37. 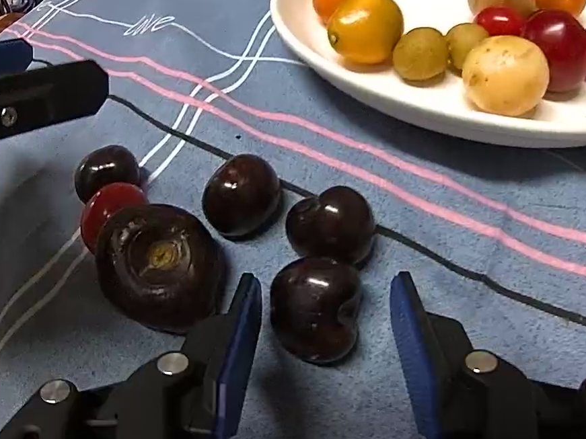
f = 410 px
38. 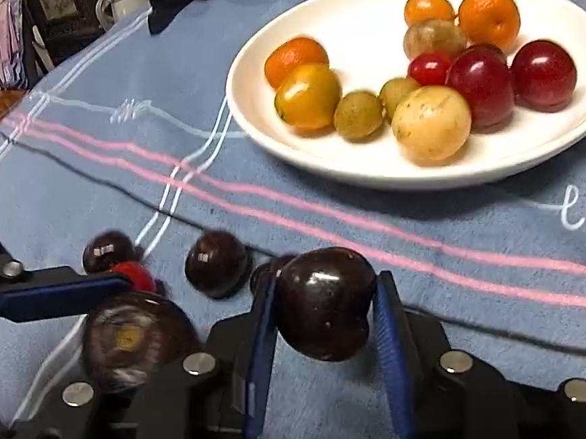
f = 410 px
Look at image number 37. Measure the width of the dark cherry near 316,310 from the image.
Roughly 2.6 centimetres.
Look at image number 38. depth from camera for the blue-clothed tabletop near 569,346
Looks like 12.9 centimetres.
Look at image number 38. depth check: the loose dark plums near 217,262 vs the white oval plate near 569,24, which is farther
That would be the white oval plate.
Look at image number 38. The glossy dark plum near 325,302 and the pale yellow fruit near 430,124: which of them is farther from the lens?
The pale yellow fruit is further away.
